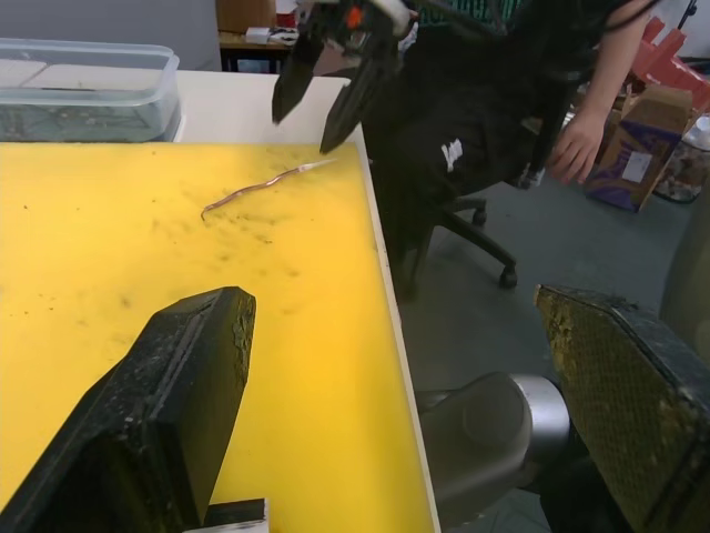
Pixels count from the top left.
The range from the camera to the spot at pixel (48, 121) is 36.0cm.
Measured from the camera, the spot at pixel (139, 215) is 29.7cm away.
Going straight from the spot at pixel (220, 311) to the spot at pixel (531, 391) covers 32.8cm.
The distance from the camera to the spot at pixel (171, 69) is 41.6cm.
